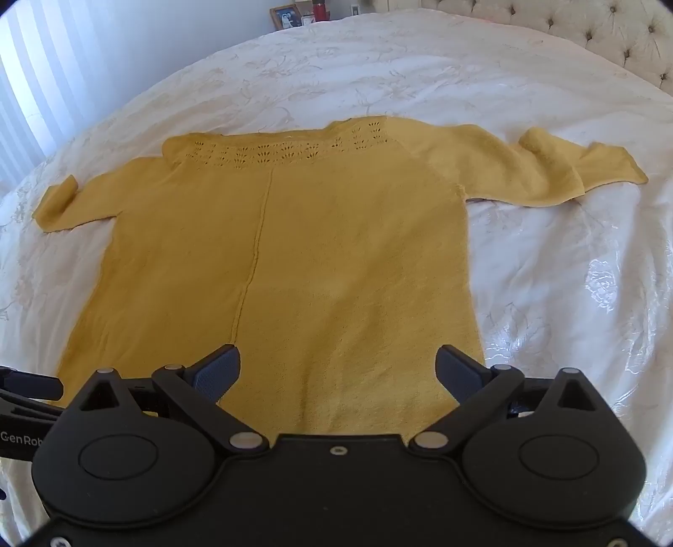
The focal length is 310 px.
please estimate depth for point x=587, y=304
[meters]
0.216 meters, roughly.
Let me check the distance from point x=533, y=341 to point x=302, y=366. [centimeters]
I'd say 18.2 centimeters.
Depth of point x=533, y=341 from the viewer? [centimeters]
I'd say 21.4 centimeters.
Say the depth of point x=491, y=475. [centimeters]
Estimated at 4.4 centimeters.
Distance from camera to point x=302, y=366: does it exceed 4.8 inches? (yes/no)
yes
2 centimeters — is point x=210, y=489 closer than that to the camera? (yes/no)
no
